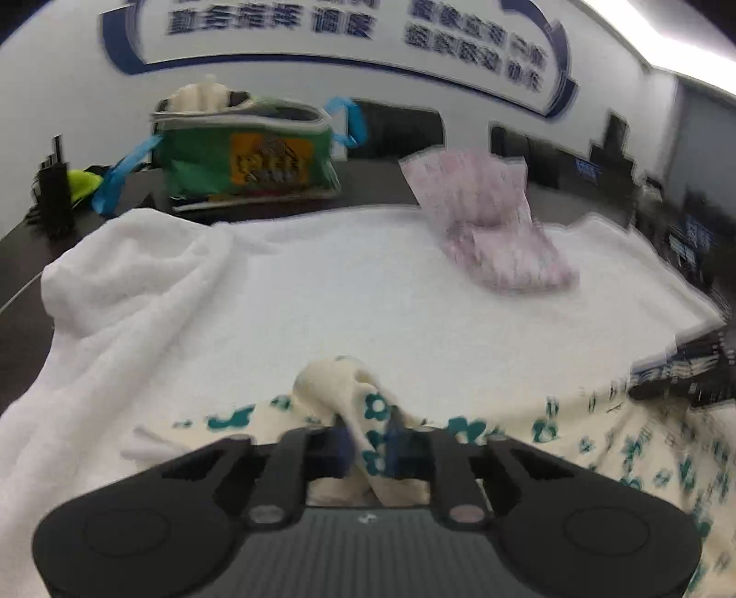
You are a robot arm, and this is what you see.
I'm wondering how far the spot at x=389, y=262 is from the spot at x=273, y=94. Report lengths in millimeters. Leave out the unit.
2168
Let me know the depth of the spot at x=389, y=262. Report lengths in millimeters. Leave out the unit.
353
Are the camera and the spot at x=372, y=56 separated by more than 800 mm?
Yes.
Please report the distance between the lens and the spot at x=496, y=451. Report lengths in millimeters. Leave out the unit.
84
